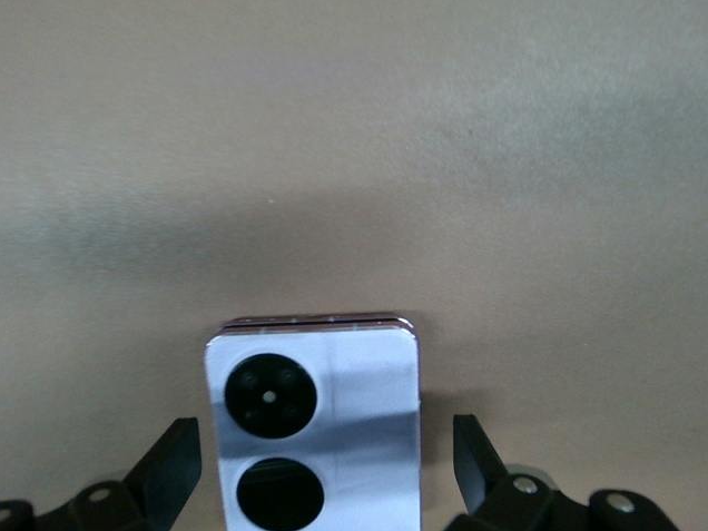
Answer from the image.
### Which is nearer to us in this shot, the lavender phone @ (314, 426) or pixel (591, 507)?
pixel (591, 507)

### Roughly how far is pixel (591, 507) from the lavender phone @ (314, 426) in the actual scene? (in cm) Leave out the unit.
8

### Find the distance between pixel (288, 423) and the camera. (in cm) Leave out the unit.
15

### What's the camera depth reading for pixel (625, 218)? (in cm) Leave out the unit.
15

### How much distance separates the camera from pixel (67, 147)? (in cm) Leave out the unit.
15

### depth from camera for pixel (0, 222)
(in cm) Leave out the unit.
16

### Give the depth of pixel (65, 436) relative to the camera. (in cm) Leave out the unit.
17

